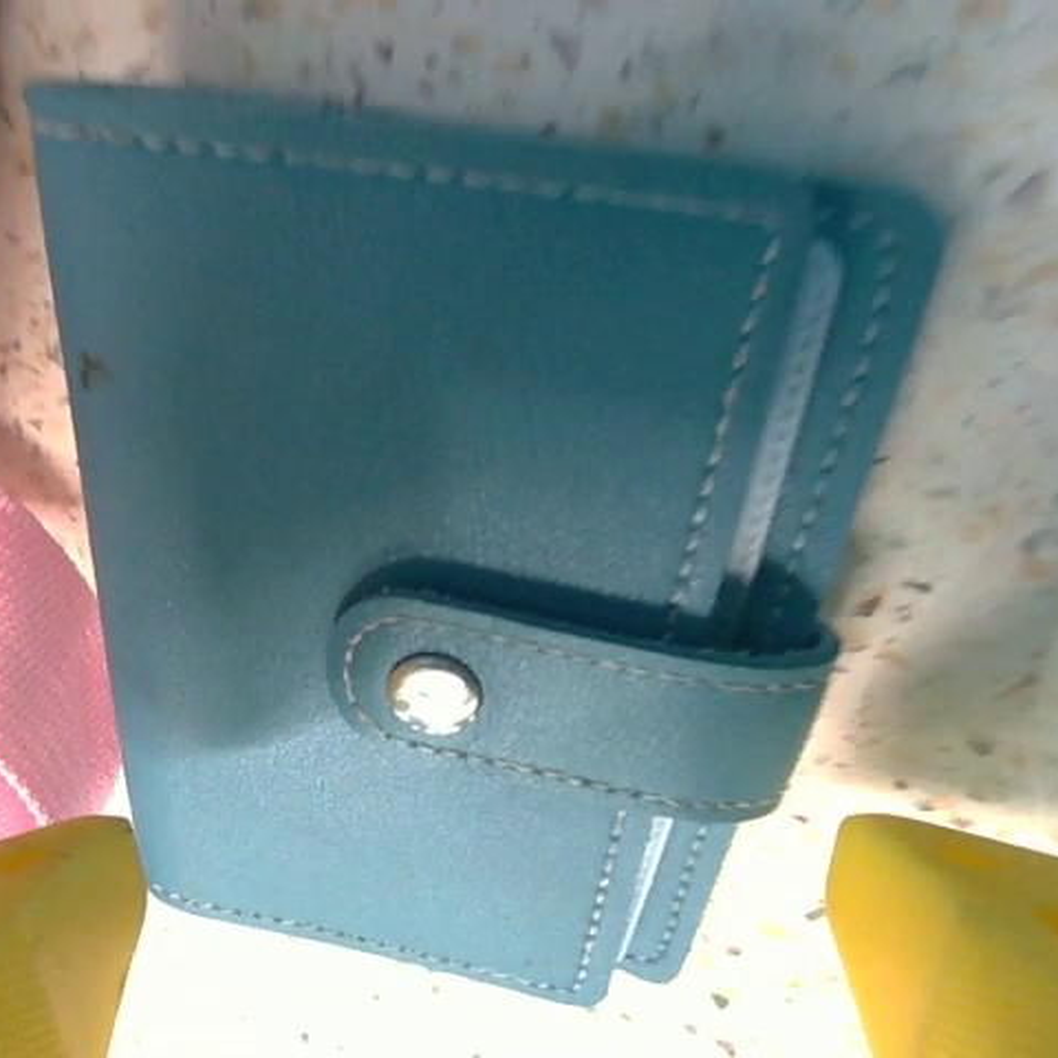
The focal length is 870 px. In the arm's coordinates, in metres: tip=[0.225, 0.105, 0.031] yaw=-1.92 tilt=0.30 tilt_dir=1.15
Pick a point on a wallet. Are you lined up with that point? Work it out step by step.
Wallet: at (424, 441)
Spot straight below the gripper: (498, 821)
Gap right in the image ≈ -0.006 m
Gap up in the image ≈ 0.046 m
Image right, in the arm's axes = (cos(yaw), sin(yaw)) = (cos(-1.92), sin(-1.92)) = (-0.342, -0.940)
Image up, in the arm's axes = (-sin(yaw), cos(yaw)) = (0.940, -0.342)
Move = gap right × image right + gap up × image up = -0.006 × (-0.342, -0.940) + 0.046 × (0.940, -0.342) = (0.045, -0.010) m
Target = tip + move = (0.225, 0.105) + (0.045, -0.010) = (0.270, 0.095) m
Distance to move = √(0.045² + (-0.010)²) = 0.046 m
Lined up (within 0.02 m)? 0.046 ≥ 0.02, so no
